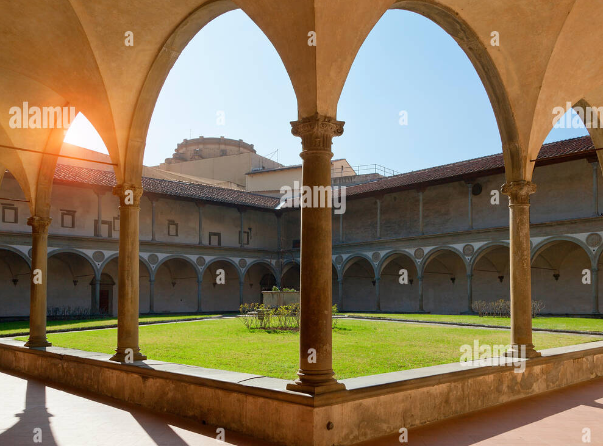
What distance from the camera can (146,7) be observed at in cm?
692

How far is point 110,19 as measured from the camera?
7072 mm

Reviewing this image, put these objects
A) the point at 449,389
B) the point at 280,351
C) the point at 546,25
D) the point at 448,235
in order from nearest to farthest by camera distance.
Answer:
the point at 449,389
the point at 546,25
the point at 280,351
the point at 448,235

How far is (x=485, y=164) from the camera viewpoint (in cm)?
2380

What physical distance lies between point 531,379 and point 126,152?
6213 millimetres

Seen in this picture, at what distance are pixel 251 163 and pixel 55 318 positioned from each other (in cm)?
2626

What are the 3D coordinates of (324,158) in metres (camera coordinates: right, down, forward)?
(0.20, -0.57, 5.00)

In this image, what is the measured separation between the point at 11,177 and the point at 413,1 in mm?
23015

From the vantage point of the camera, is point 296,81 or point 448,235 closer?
point 296,81

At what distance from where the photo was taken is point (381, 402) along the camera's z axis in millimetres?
5112

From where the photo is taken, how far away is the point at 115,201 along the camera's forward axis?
27607mm

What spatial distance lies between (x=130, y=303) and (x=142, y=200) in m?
21.6

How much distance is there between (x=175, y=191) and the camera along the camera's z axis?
27911 millimetres

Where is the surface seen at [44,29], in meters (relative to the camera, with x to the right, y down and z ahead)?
(-3.36, -2.53, 7.38)

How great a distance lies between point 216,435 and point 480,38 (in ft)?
19.1

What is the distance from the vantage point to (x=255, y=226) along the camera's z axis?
110 feet

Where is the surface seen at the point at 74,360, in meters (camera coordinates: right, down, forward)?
(-3.23, 1.97, 7.99)

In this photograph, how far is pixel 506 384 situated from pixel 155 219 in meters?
24.6

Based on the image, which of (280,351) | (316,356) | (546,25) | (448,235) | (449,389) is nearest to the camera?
(316,356)

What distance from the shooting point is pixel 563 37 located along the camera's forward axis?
7233mm

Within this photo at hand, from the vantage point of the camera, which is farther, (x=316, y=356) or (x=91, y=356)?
(x=91, y=356)

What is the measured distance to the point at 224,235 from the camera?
32.0 meters

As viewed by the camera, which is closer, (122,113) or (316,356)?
(316,356)
